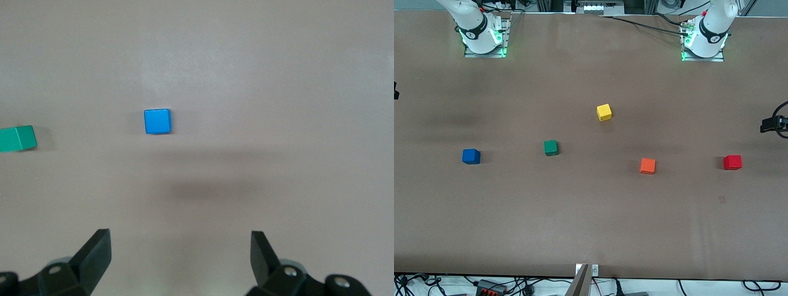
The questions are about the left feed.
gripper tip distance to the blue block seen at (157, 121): 36.2 cm
